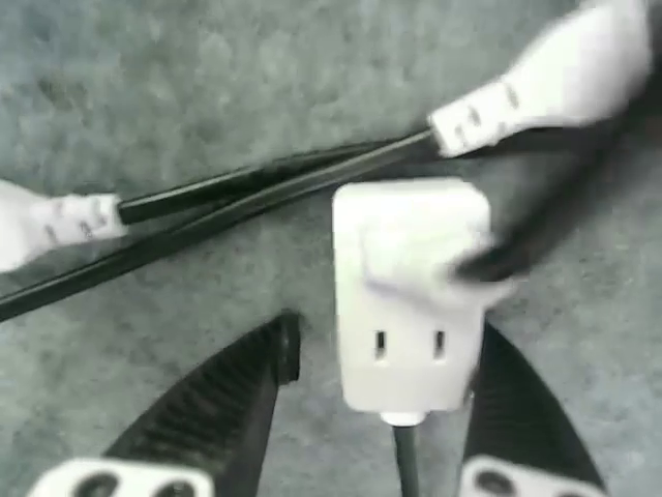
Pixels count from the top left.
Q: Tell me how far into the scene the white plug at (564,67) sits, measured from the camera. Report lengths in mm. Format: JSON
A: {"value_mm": 87}
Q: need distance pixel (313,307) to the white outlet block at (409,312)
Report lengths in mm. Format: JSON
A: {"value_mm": 28}
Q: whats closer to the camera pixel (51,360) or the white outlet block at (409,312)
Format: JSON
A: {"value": "white outlet block at (409,312)"}
